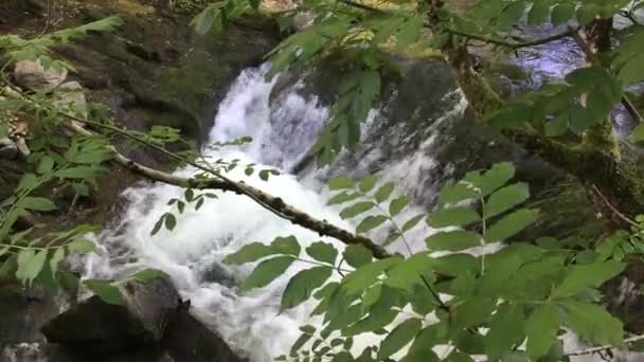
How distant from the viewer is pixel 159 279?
491 centimetres

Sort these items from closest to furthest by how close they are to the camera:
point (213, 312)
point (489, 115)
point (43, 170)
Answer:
point (489, 115) → point (43, 170) → point (213, 312)

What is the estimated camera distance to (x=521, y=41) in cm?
170

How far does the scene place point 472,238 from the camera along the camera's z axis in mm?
967

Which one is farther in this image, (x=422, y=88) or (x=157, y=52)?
(x=157, y=52)

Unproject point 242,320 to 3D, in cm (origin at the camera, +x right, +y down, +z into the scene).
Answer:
(-68, 118, 540)

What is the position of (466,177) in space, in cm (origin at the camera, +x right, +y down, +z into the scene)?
(26, -1, 113)

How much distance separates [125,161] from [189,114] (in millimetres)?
6467

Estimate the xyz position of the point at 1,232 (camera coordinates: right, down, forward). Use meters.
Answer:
(-0.69, 0.11, 1.36)

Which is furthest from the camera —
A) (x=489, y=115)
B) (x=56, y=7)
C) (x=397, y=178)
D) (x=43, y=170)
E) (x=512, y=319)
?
(x=56, y=7)

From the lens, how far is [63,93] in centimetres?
234

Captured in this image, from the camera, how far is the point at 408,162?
280 inches

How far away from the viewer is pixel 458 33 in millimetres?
1434

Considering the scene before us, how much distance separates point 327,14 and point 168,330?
3874 mm

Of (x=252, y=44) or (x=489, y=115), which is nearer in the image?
(x=489, y=115)

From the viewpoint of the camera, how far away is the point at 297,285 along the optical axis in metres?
1.07

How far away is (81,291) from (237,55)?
234 inches

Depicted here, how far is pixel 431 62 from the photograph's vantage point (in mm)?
8125

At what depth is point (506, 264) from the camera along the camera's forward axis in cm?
86

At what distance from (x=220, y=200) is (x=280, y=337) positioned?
226 cm

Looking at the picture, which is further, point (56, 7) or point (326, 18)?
point (56, 7)

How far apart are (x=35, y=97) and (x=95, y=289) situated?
103 cm

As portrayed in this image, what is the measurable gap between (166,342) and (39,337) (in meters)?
0.92
